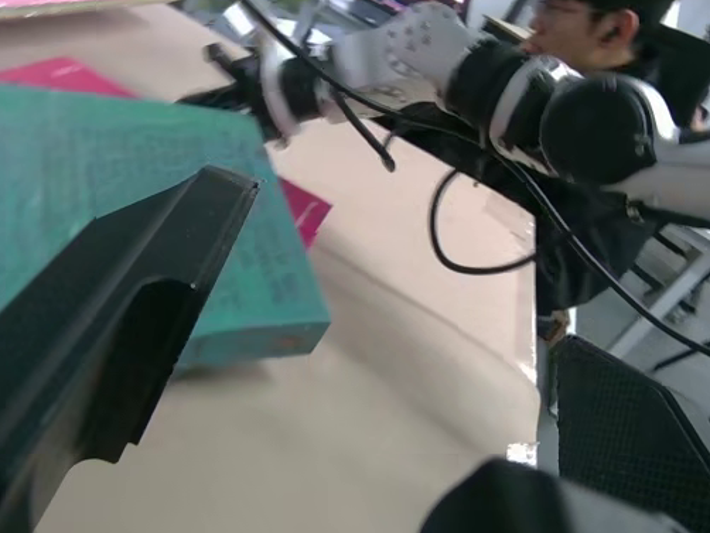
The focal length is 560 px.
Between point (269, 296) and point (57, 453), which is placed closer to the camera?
point (57, 453)

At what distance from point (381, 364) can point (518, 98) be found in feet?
0.615

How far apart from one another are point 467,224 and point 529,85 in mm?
251

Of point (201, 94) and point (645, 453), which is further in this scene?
point (201, 94)

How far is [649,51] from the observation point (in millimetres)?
779

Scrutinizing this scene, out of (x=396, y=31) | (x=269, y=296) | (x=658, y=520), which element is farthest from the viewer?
(x=396, y=31)

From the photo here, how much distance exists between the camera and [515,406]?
0.380 metres

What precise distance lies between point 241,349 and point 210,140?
0.439 feet

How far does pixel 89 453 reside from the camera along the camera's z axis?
6.9 cm

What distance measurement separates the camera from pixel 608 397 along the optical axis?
92 mm

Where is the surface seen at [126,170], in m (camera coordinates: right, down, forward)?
(-0.112, -0.047, 0.274)

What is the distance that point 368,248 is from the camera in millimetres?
453

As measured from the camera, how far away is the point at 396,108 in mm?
398

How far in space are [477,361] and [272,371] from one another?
168mm

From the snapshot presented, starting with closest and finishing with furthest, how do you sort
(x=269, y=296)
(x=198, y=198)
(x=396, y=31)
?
1. (x=198, y=198)
2. (x=269, y=296)
3. (x=396, y=31)

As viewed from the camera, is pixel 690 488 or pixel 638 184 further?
pixel 638 184

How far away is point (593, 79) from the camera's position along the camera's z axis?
0.313 m

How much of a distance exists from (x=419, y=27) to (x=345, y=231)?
0.545ft

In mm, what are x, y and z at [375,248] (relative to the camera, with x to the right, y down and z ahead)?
(17, -15, 458)

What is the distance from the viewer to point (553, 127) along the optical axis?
0.326m

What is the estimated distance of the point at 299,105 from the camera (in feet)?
1.324

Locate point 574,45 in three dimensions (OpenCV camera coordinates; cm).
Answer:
(30.2, -30.4, 74.6)
